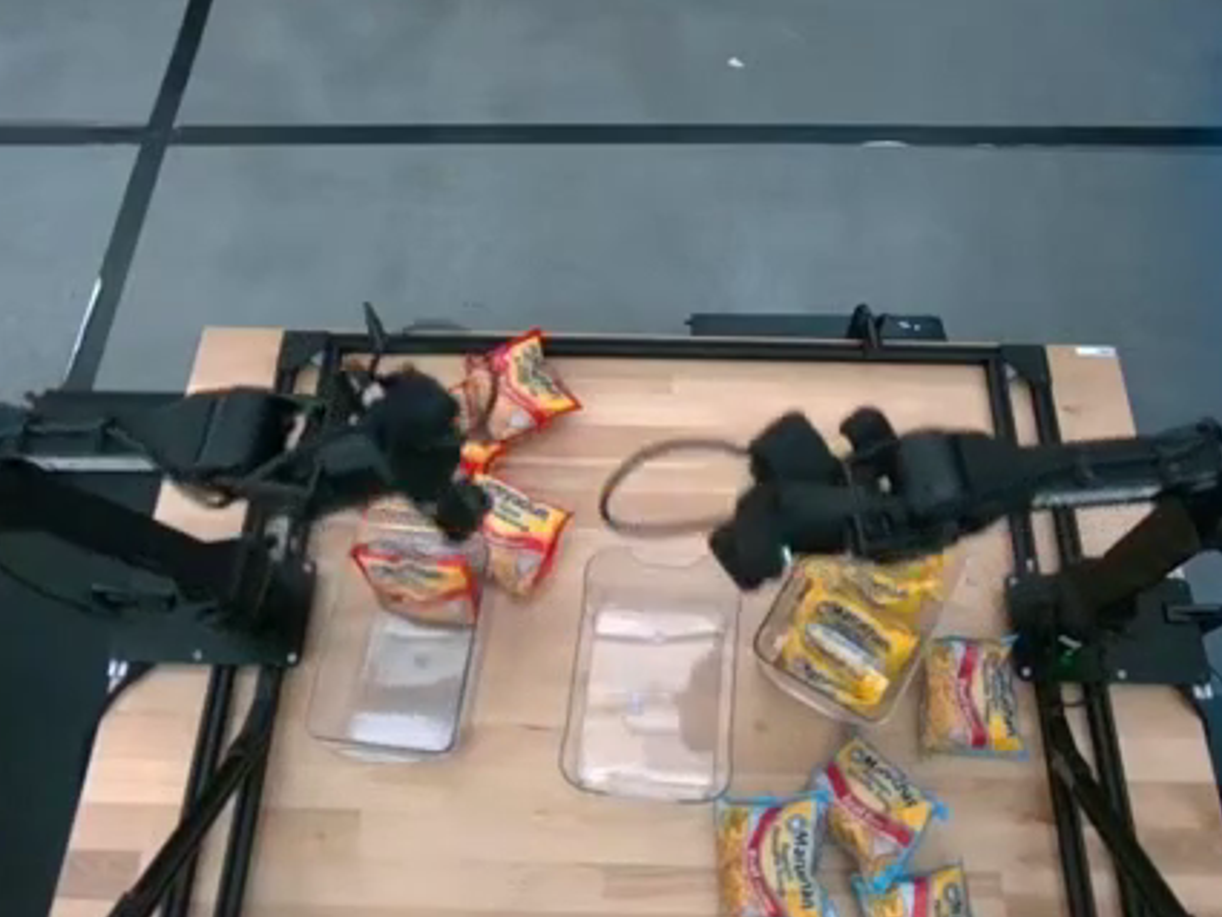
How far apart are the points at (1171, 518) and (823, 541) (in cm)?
31.0
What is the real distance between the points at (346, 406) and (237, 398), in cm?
15.2
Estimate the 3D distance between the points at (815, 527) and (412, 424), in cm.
29.3
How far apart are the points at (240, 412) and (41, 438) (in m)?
0.150
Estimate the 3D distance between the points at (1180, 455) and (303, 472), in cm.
60.2
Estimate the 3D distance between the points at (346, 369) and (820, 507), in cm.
41.8
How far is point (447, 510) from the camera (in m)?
0.756
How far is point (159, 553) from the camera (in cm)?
84.2
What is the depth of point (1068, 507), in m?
0.627
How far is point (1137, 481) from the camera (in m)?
0.614
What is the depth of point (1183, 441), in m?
0.627
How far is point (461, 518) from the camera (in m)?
0.751
